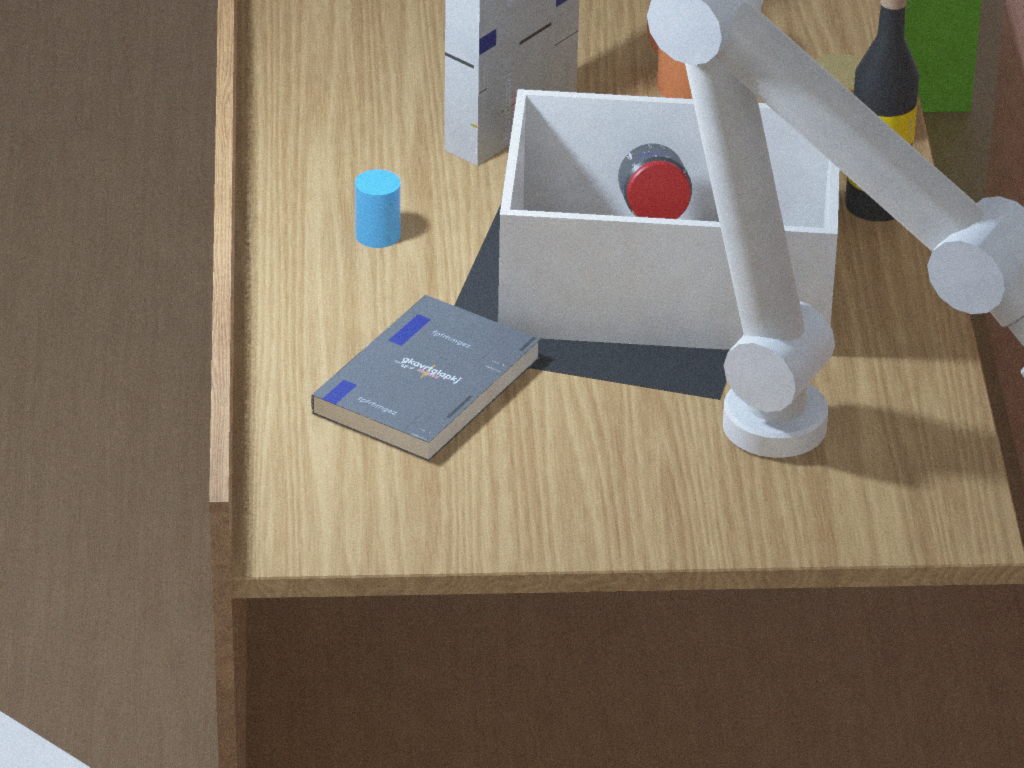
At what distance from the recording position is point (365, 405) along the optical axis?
4575 millimetres

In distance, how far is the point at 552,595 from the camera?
5.337m

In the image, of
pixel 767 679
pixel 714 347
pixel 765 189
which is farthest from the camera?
pixel 767 679

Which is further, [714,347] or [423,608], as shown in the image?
[423,608]

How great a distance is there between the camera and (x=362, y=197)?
190.18 inches

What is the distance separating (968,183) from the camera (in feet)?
20.066

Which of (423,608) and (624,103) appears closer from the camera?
(624,103)

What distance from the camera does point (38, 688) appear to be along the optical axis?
517.5 centimetres

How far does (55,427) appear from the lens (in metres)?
5.605

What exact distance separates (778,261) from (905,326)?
0.355 metres

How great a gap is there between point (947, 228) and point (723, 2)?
33.2 centimetres

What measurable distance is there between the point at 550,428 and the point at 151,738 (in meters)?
0.810

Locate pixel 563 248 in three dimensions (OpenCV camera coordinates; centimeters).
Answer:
(5.8, -15.3, 464.8)

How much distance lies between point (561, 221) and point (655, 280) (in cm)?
13.1

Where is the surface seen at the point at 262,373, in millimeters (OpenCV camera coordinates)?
(-283, -12, 4665)

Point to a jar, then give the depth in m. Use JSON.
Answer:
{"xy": [655, 182], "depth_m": 4.736}

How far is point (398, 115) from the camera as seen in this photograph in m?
5.096

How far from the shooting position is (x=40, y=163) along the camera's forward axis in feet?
20.072
